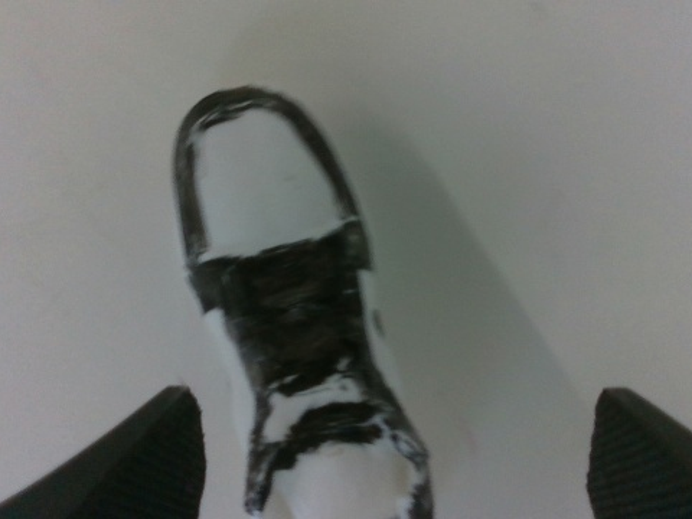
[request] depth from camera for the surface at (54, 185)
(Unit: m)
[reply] 0.206 metres
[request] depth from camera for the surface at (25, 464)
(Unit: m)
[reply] 0.208 metres
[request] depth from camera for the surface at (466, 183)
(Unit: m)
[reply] 0.228 metres
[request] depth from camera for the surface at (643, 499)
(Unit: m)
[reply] 0.098 metres
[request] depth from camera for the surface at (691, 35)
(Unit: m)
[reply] 0.240 metres
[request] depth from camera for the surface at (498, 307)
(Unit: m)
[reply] 0.232 metres
